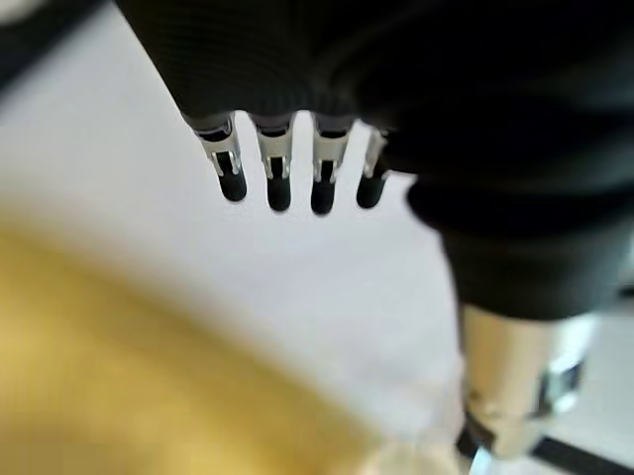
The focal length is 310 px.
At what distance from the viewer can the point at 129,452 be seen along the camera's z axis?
0.530ft

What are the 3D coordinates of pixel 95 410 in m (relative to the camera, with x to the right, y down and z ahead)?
(-0.121, 0.081, 0.162)

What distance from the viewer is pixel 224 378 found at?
8.18 inches

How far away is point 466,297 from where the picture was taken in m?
0.09

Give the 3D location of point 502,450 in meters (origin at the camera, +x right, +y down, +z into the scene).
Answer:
(0.081, 0.088, 0.139)

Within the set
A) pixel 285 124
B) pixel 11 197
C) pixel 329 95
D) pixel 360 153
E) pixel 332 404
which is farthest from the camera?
pixel 360 153

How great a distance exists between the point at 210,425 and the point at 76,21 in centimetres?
30.8

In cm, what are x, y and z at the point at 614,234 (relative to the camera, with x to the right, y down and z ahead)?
(4.8, -0.4, 5.0)

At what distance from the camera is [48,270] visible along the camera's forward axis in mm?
166

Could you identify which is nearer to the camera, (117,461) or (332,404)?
(117,461)

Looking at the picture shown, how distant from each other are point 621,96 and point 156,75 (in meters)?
0.31

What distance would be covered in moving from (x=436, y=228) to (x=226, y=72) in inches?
2.28

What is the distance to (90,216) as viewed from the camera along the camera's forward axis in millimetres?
219

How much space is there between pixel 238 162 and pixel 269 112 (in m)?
0.07

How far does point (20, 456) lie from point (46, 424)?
17 millimetres

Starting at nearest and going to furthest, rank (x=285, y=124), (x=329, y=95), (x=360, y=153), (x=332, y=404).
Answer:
(x=329, y=95) < (x=285, y=124) < (x=332, y=404) < (x=360, y=153)

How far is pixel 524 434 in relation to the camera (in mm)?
128

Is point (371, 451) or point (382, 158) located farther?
point (371, 451)

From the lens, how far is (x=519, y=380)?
3.98 inches

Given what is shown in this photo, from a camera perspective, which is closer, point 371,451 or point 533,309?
point 533,309

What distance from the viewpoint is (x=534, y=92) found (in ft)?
0.14

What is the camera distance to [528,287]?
73mm
